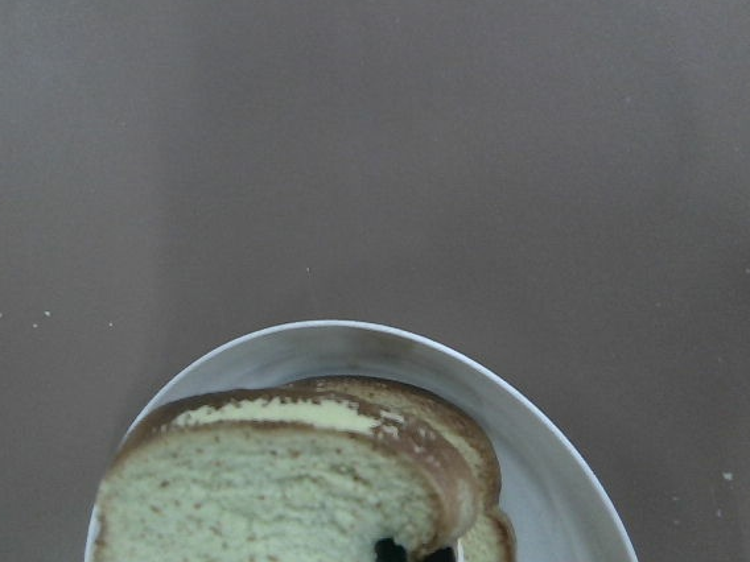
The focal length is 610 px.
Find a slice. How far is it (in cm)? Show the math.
Position in the image: (243, 476)
Edges: (106, 476), (472, 476)
Size in the image = 472 - 106 = 366 px
Physical size ≈ 9.6 cm
Depth = focal length × physical size / size in the image = 610 × 9.6 / 366 = 16.0 cm
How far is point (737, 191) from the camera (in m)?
0.205
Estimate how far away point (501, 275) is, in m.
0.225
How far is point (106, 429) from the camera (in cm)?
27.0
